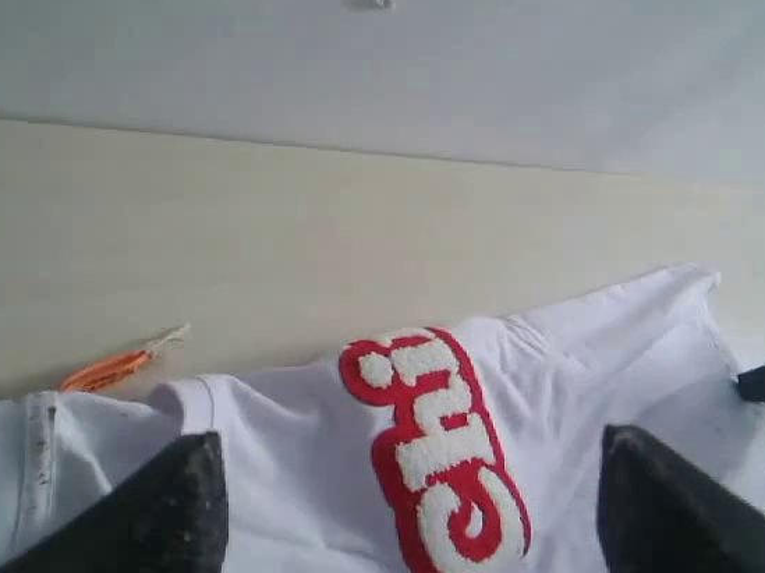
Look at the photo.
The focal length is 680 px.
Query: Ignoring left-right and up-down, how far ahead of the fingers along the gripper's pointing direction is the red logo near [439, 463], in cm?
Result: 23.8
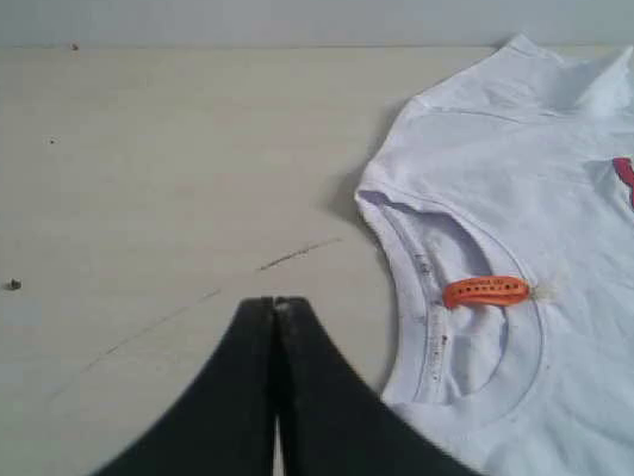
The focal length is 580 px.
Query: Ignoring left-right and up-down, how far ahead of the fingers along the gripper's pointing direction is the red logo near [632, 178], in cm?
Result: 31.5
